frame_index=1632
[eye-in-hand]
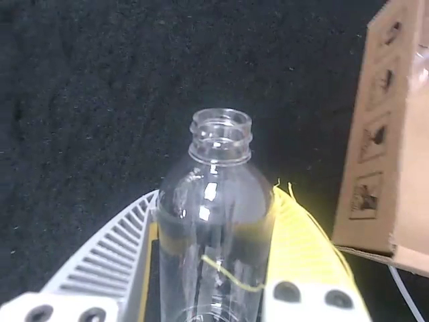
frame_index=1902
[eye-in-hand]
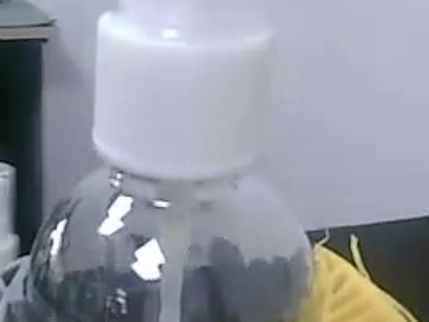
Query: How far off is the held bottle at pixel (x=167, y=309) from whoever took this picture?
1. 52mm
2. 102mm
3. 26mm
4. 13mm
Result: 2
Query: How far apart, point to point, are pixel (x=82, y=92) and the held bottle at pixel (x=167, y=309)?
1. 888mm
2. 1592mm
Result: 2
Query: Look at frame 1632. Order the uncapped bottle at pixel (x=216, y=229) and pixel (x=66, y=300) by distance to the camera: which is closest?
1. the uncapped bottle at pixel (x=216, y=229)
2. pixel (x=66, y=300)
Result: 2
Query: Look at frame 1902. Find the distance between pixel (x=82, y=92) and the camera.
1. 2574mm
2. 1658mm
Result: 2
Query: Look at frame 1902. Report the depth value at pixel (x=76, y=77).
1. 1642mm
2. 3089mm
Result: 1
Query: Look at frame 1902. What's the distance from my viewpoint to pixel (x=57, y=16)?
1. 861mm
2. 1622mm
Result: 2
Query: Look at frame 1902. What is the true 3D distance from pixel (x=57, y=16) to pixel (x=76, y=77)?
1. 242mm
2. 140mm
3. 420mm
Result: 2
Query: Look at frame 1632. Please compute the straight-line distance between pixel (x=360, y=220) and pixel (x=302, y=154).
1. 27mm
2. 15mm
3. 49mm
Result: 3
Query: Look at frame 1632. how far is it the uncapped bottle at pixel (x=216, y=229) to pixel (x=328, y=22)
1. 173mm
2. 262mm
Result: 1
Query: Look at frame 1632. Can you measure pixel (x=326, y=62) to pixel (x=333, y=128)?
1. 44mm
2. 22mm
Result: 1
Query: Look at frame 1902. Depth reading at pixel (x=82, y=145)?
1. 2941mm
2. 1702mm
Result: 2
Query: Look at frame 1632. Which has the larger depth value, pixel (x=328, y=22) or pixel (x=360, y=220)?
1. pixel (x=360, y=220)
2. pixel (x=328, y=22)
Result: 2
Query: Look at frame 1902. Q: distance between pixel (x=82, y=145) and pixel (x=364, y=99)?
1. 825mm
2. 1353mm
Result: 1
